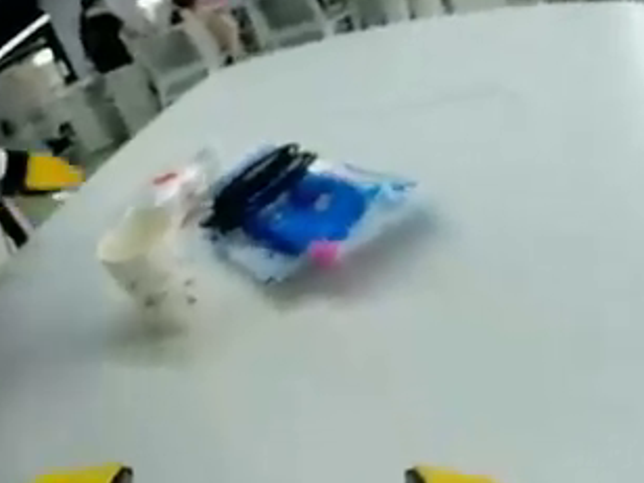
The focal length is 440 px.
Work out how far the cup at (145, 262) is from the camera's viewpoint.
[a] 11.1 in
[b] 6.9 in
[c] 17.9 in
[a]
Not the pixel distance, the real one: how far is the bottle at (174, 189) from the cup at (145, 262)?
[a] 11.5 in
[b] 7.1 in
[b]
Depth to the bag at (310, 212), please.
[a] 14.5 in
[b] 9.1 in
[a]
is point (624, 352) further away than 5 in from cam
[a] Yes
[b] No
[a]
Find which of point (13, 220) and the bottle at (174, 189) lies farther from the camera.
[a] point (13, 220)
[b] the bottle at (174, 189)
[a]
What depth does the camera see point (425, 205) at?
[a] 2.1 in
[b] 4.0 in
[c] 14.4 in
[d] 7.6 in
[c]
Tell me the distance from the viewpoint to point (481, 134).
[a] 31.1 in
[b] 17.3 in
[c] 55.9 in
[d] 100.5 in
[b]
